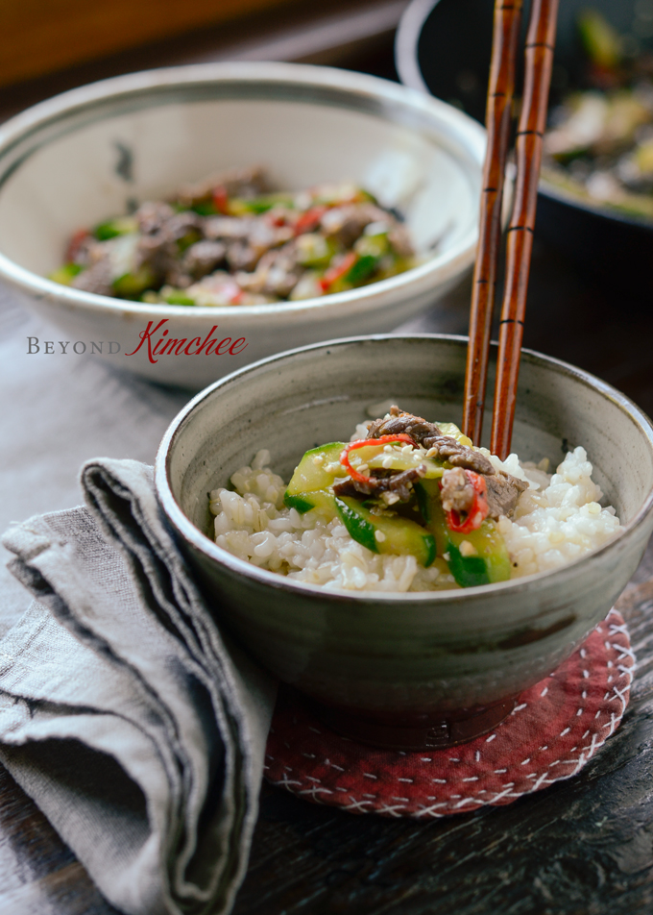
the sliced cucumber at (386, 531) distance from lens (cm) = 34.9
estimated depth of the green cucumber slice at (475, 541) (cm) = 34.3
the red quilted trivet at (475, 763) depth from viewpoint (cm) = 35.5
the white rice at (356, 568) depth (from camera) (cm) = 34.4
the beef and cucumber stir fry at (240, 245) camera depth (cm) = 58.7
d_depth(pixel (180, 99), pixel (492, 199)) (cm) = 23.7
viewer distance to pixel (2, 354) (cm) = 57.1
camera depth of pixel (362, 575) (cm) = 34.1
